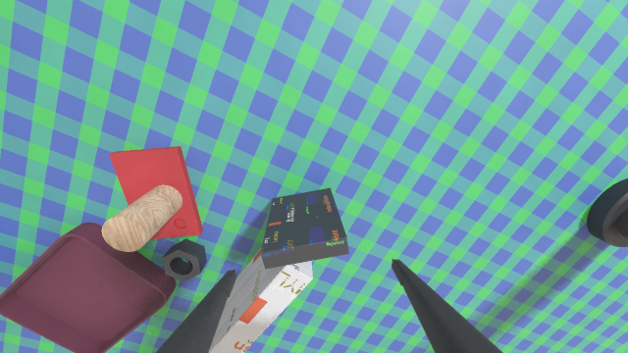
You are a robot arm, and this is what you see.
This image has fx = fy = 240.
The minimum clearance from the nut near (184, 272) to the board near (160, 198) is 0.9 cm.
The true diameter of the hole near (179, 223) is 1.3 cm.
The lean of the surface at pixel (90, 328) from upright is 90°.
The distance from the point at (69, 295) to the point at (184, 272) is 15.5 cm.
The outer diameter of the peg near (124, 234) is 3.2 cm.
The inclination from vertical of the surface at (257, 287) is 0°.
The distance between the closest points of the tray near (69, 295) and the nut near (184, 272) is 1.8 cm.
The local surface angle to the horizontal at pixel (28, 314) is 90°.
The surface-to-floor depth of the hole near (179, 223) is 0.4 cm.
